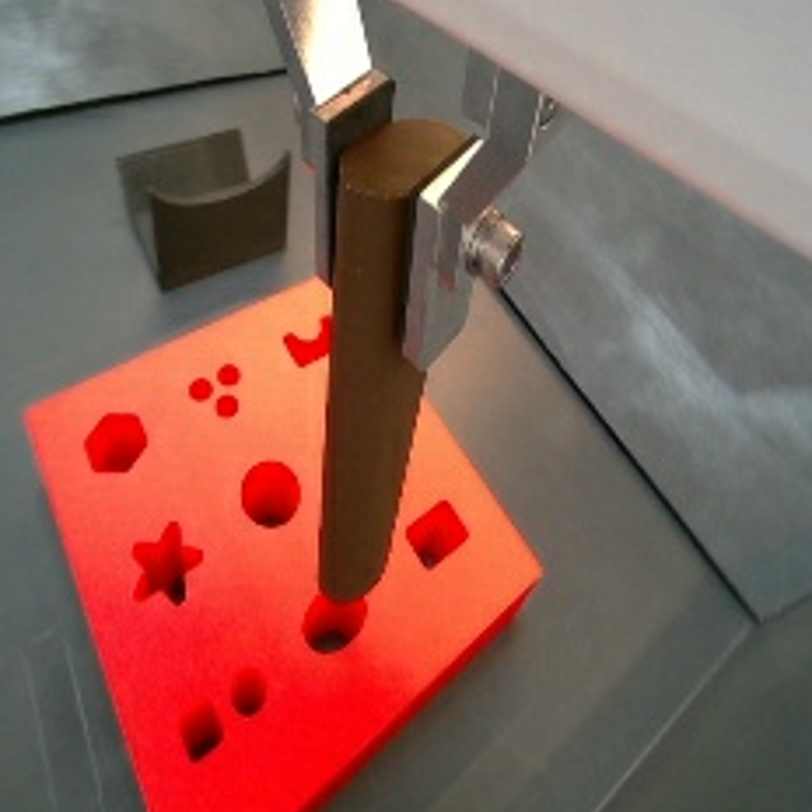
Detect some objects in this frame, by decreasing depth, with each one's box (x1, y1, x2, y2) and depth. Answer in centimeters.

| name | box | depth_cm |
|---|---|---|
| brown curved block | [119, 130, 290, 290] | 43.6 |
| brown curved block | [318, 122, 469, 602] | 15.3 |

